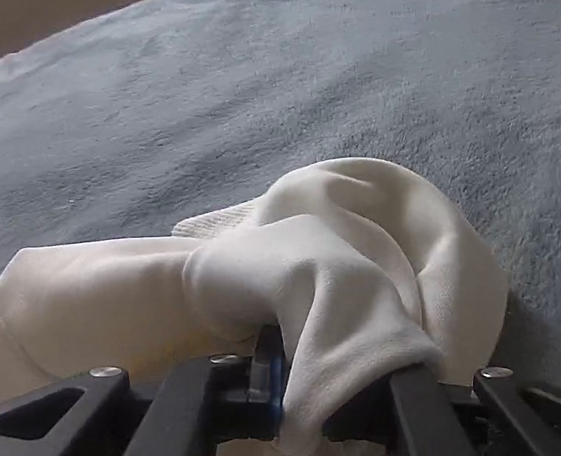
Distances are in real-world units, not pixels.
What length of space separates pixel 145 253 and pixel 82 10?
109.1 centimetres

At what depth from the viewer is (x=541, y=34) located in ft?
0.960

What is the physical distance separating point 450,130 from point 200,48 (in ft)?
0.640

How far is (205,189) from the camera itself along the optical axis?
246 mm

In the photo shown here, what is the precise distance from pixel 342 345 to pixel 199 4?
40.0 cm

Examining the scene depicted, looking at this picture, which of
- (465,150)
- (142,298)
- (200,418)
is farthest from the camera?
(465,150)

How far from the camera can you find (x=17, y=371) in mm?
140

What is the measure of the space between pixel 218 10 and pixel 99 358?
1.115 ft

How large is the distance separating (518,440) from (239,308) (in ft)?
0.211

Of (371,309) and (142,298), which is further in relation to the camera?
(142,298)

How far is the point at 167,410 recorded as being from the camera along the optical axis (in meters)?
0.074

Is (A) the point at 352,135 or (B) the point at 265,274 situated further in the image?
(A) the point at 352,135

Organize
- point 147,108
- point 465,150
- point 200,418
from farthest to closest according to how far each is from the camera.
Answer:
point 147,108, point 465,150, point 200,418

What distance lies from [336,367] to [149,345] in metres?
0.057

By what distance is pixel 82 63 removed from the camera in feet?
1.322

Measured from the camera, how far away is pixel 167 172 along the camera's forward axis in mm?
262

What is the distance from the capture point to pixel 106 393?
7.6 centimetres

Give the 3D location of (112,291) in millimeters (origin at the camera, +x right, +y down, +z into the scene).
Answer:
(-41, 16, 128)

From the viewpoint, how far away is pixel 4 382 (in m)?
0.141

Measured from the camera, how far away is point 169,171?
0.862ft

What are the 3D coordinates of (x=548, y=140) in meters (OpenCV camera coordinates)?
(0.122, -0.039, 0.226)

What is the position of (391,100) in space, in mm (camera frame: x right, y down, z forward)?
(56, -64, 267)

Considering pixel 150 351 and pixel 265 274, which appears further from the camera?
pixel 150 351
